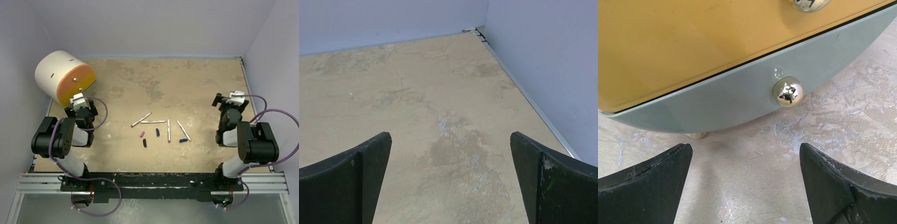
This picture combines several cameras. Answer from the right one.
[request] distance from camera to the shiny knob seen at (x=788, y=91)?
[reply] Approx. 6 in
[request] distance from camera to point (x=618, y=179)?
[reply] Approx. 3 in
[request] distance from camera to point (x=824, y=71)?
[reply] Approx. 6 in
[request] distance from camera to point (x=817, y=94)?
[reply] Approx. 8 in
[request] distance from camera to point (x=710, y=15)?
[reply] Approx. 3 in
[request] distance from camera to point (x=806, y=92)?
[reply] Approx. 7 in
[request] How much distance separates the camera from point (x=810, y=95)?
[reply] Approx. 8 in
